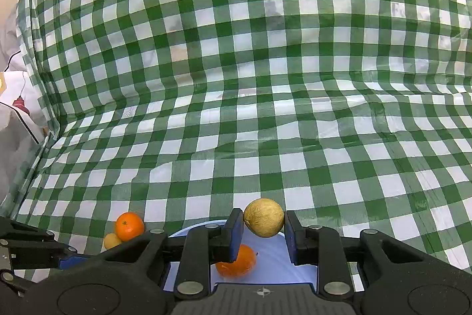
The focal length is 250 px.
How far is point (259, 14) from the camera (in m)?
0.386
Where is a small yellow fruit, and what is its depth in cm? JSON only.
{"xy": [112, 239], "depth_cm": 25.1}
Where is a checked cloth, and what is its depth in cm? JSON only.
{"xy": [350, 80], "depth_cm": 44.5}
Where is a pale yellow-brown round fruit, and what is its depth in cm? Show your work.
Location: (263, 214)
Edges: (252, 201), (277, 233)
Apparent span = sqrt((277 - 252)^2 + (233 - 201)^2) = 41 px
Real span: about 2.3 cm
Depth = focal length * real span / apparent span = 250 * 2.3 / 41 = 14.0 cm
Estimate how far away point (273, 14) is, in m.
0.387
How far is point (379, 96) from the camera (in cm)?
39.0
